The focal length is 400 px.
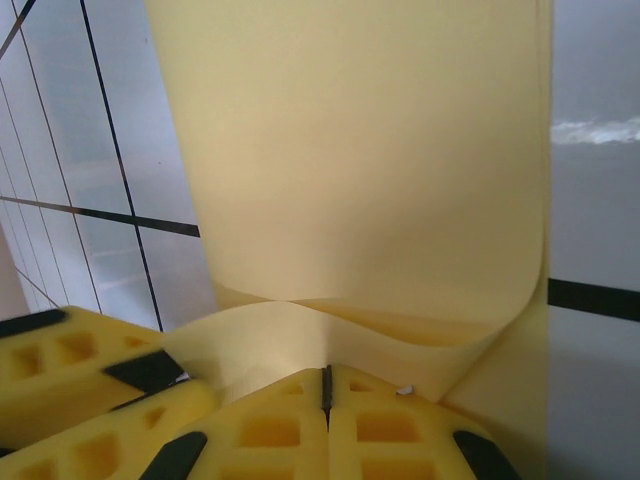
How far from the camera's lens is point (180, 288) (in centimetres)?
14.7

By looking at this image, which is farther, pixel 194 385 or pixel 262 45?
pixel 194 385

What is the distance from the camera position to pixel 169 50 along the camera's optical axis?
0.108 meters

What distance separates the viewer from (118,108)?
0.143 metres

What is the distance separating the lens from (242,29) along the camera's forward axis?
0.085m

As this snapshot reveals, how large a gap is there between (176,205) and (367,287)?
0.263 ft

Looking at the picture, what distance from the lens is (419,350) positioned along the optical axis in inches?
2.91

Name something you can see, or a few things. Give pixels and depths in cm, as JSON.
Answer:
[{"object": "paper", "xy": [361, 150], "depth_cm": 7.1}]

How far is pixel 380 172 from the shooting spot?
6.9 centimetres

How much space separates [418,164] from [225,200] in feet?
0.198

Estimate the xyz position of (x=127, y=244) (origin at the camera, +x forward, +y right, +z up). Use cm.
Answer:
(17.7, -8.7, 0.0)

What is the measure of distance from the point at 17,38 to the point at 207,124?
0.637 ft

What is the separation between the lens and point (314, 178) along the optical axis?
0.266 ft

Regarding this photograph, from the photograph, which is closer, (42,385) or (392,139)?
(392,139)

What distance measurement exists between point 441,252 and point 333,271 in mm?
27

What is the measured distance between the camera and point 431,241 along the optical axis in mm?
66

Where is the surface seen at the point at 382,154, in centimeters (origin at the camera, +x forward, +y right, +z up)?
(6.8, 1.1, 1.5)

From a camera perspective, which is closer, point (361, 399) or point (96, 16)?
point (361, 399)
